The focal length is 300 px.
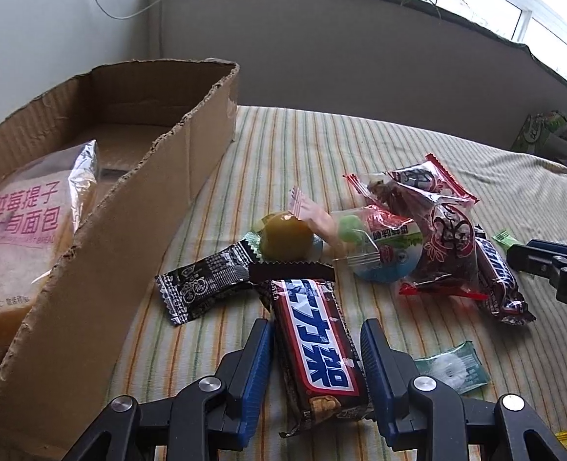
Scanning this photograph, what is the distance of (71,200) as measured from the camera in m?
0.115

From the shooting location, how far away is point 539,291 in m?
0.159

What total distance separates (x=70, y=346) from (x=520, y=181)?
0.420 m

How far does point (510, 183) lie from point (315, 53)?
53.2cm

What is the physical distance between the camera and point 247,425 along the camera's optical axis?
69 millimetres

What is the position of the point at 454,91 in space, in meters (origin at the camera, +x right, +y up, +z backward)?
(0.450, 0.391, -0.659)

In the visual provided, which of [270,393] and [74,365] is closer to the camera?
[74,365]

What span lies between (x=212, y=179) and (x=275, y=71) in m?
0.560

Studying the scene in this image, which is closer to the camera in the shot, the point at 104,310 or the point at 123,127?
the point at 104,310

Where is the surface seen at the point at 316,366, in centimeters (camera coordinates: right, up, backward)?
(1.1, -4.7, -9.8)

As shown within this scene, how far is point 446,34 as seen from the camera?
1.802 ft

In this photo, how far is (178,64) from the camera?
21.3 cm

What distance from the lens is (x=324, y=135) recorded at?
0.264 metres

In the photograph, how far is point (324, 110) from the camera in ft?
2.356

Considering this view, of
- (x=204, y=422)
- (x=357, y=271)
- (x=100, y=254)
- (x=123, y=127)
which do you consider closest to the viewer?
(x=204, y=422)

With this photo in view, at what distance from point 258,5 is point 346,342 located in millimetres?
695

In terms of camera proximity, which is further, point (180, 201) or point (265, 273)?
point (180, 201)

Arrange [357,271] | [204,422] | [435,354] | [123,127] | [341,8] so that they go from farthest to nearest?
[341,8]
[123,127]
[357,271]
[435,354]
[204,422]

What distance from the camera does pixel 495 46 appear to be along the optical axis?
54.5 cm

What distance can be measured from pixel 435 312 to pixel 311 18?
2.176 ft

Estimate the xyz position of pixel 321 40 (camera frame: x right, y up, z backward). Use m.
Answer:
(0.075, 0.438, -0.589)

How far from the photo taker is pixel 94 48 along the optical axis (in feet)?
1.221

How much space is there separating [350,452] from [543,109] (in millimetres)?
1113
